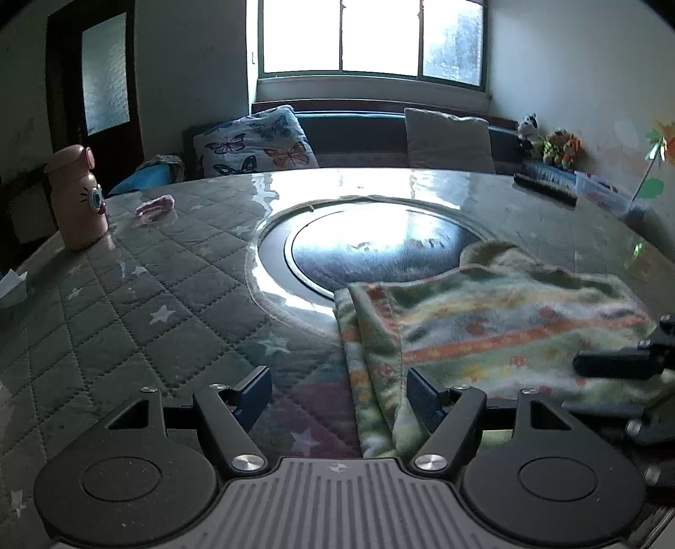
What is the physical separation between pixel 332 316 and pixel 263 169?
1471 mm

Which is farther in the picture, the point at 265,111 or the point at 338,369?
the point at 265,111

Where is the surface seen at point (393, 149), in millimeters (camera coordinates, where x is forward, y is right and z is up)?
(1817, 339, 934)

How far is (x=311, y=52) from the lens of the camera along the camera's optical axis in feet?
6.82

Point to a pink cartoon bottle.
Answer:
[78,197]

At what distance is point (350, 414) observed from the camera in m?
0.17

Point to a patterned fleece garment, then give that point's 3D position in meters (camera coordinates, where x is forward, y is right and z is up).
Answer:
(506, 334), at (0.191, 0.113, -0.026)

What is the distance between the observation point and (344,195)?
1.539 ft

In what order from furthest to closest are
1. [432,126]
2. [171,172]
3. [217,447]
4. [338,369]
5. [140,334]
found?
1. [432,126]
2. [171,172]
3. [140,334]
4. [338,369]
5. [217,447]

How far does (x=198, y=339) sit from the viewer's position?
0.21m

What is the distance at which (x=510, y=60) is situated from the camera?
6.034ft

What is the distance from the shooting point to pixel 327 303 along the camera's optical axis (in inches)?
10.08

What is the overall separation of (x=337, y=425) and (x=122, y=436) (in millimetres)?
121

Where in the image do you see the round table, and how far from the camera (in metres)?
(177, 296), 0.256 metres

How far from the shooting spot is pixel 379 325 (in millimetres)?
201

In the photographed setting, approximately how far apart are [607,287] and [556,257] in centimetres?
9.3

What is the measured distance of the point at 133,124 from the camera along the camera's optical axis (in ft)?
5.16

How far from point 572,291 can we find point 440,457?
0.860 ft

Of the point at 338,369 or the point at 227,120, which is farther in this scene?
the point at 227,120

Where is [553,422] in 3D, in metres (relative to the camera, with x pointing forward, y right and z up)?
(0.073, 0.065, -0.038)
